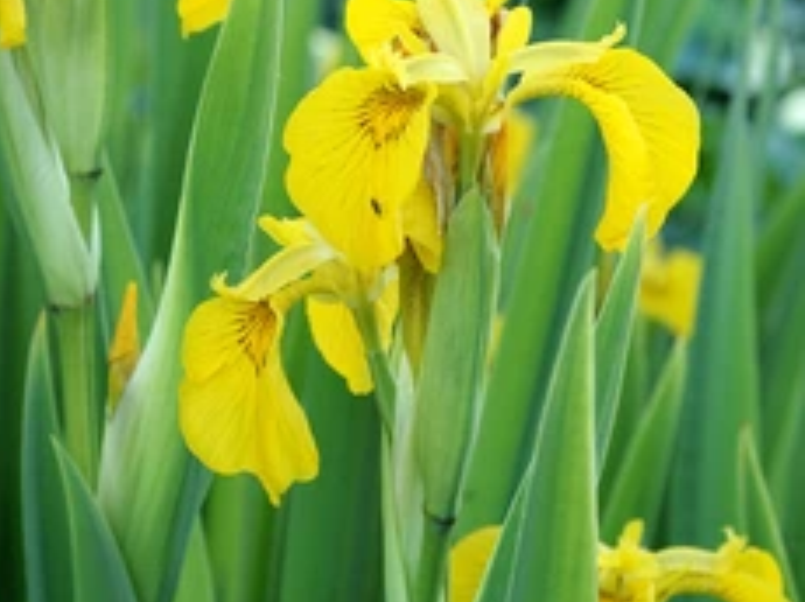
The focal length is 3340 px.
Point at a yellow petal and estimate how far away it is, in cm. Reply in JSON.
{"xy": [243, 397], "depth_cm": 75.9}
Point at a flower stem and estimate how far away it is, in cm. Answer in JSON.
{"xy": [82, 358], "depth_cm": 80.2}
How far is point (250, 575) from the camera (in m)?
1.01
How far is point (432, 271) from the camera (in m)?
0.77
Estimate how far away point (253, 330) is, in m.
0.76
